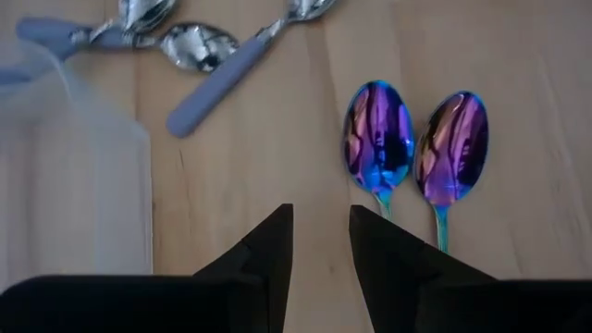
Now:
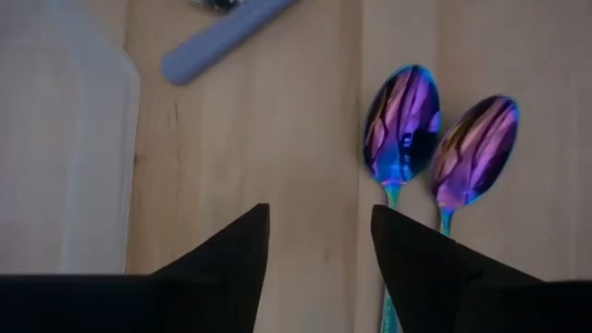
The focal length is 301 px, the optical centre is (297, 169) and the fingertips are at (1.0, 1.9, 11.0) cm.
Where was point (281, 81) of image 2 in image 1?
[266, 118]
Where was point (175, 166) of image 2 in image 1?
[186, 206]
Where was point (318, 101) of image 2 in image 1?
[301, 129]
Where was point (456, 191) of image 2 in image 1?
[442, 188]
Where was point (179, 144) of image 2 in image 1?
[188, 186]
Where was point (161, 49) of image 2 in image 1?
[166, 108]
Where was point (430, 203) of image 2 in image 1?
[424, 203]
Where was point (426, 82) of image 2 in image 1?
[385, 92]
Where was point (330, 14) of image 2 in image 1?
[300, 55]
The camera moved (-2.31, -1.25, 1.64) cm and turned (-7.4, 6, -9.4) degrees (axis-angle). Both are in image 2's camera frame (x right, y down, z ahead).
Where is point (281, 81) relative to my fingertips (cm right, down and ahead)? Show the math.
Same point in image 1: (266, 118)
Lens distortion: small
Without the rotation = (266, 118) rotated by (7.4, -6, 9.4) degrees = (245, 69)
Disparity in x = 245 - 281 = -36 px
Pixels from centre = 245 - 297 = -52 px
Depth = (focal length * move right - pixels from centre * move ahead) / disparity = (301 * (-2.31) - (-52) * 1.64) / (-36) = (-695.31 - (-85.28)) / (-36) = -610.03 / (-36) = 16.9 cm
Right of the camera = (x - centre x) * depth / focal length = (281 - 297) * 16.9 / 301 = -0.9 cm
Down from the camera = (y - centre y) * depth / focal length = (81 - 169) * 16.9 / 301 = -4.9 cm
Offset = (right, down, depth) - fingertips = (-0.9, -4.9, 16.9) - (1.0, 1.9, 11.0) = (-1.9, -6.8, 5.9) cm
If I closed now, would that point be between the fingertips? no
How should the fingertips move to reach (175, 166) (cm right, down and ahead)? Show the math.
Same point in image 1: (186, 206)
Lens distortion: small
Without the rotation = (186, 206) rotated by (7.4, -6, 9.4) degrees = (148, 146)
Disparity in x = 148 - 175 = -27 px
Pixels from centre = 148 - 297 = -149 px
Depth = (focal length * move right - pixels from centre * move ahead) / disparity = (301 * (-2.31) - (-149) * 1.64) / (-27) = (-695.31 - (-244.36)) / (-27) = -450.95 / (-27) = 16.7 cm
Right of the camera = (x - centre x) * depth / focal length = (175 - 297) * 16.7 / 301 = -6.8 cm
Down from the camera = (y - centre y) * depth / focal length = (166 - 169) * 16.7 / 301 = -0.2 cm
Offset = (right, down, depth) - fingertips = (-6.8, -0.2, 16.7) - (1.0, 1.9, 11.0) = (-7.8, -2.1, 5.7) cm
If I closed now, would that point be between the fingertips? no
